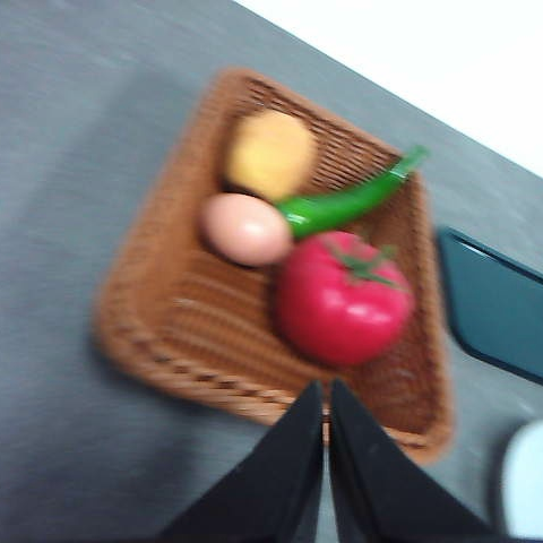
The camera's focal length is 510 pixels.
Trimming the picture strip by strip from its top, does the green pepper near (346, 200) survive longer than the tomato near (342, 298)?
No.
A hand sweeping in sideways from the left side of the frame would come level with which one first, the tomato near (342, 298) or the pale pink fruit near (246, 226)?
The pale pink fruit.
If a tracker's offset is estimated x minus true x (rightward positive), and it put the estimate on the pale pink fruit near (246, 226) when the truth was the green pepper near (346, 200), is the offset negative or positive?
Negative.
